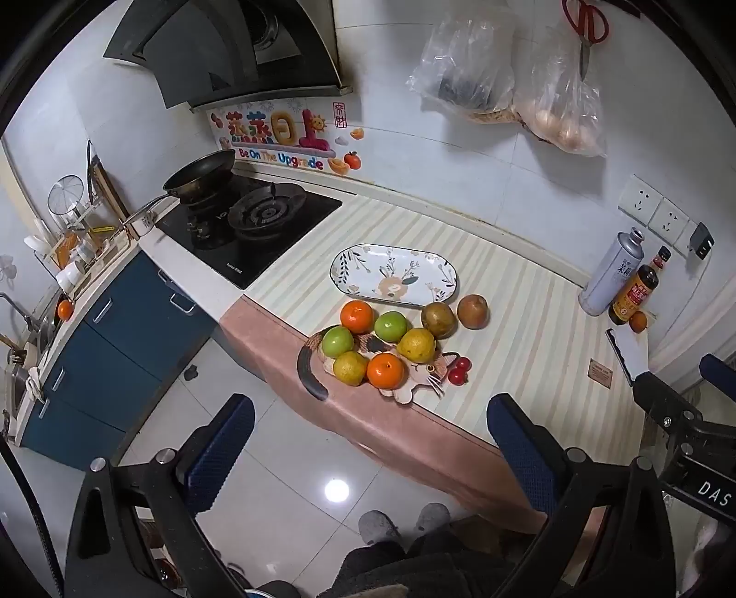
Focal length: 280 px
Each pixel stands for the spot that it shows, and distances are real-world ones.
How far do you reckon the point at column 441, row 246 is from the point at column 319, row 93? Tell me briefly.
Straight line: 0.494m.

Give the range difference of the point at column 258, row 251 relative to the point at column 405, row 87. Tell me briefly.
By about 0.213m.

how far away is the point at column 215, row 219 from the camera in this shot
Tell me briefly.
0.820m or so.

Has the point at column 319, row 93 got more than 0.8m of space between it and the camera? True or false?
False

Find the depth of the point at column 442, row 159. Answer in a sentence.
It's 0.598m away.

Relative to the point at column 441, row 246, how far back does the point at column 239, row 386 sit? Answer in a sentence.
The point at column 239, row 386 is farther by 0.618m.

